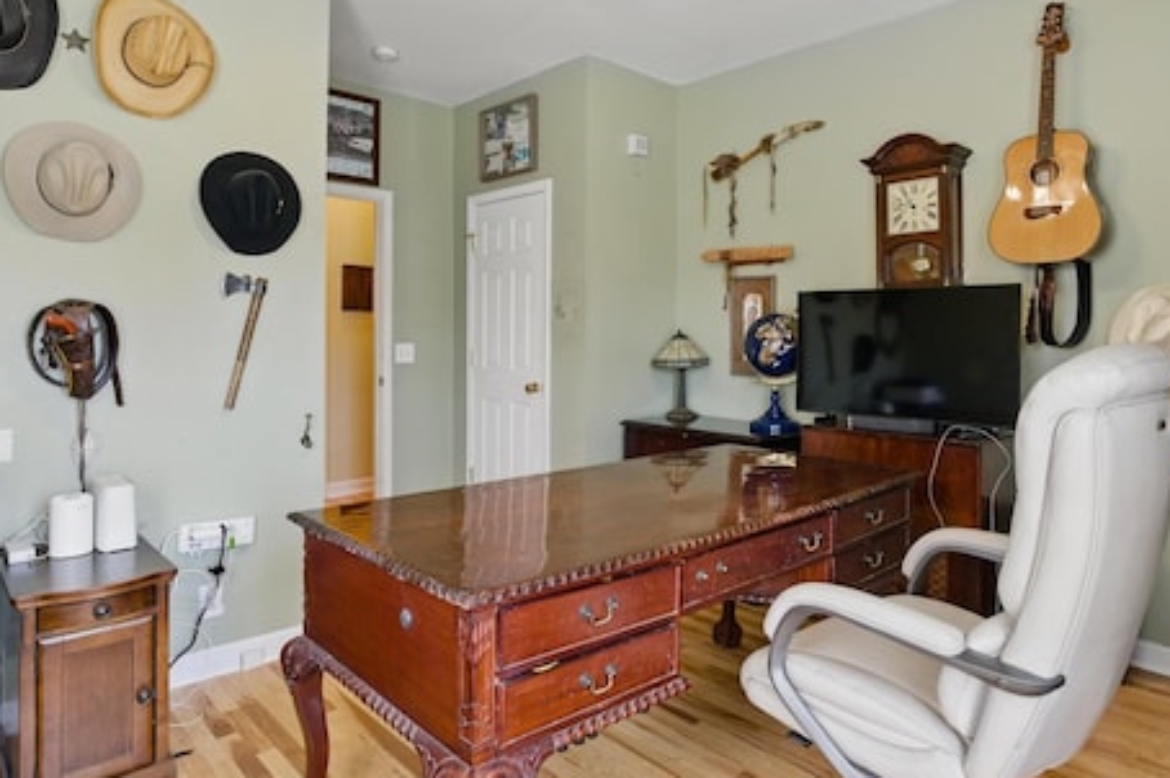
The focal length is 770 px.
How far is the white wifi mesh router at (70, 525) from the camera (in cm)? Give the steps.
Edges: (71, 492), (71, 558)
Real span ≈ 19.6 cm
Span in pixels = 558 - 492 = 66 px
Depth = focal length × real span / span in pixels = 770 × 19.6 / 66 = 228.7 cm
